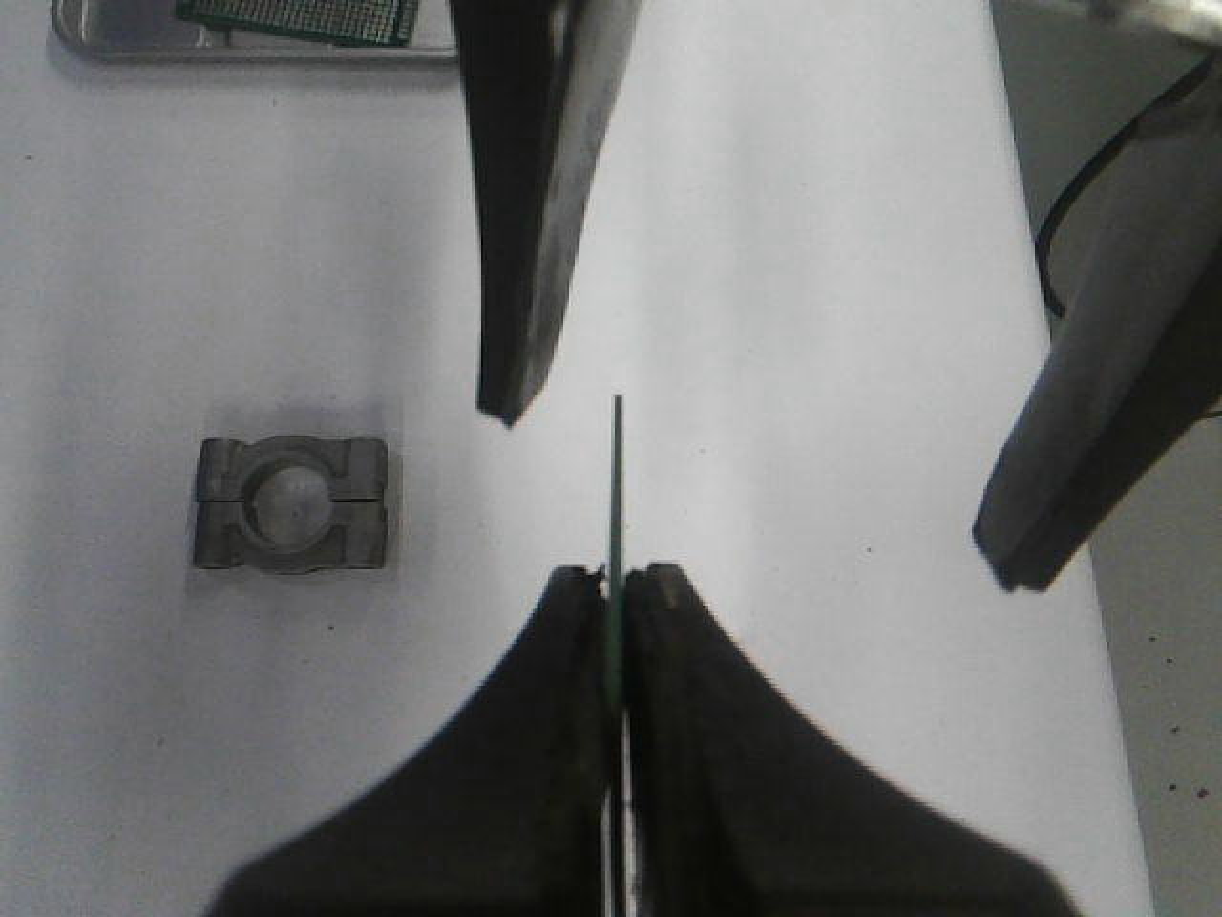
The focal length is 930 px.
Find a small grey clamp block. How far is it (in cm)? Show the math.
Pixel: (350, 539)
Edges: (196, 502), (384, 506)
Apparent size = √((384 - 196)² + (506 - 502)²) = 188 px
Physical size ≈ 5.3 cm
Distance from the camera = focal length × physical size / apparent size = 930 × 5.3 / 188 = 26.2 cm
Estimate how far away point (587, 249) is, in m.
0.311
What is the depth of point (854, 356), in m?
0.305
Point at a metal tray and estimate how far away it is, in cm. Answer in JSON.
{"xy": [104, 29], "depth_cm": 32.0}
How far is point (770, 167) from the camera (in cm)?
32.2
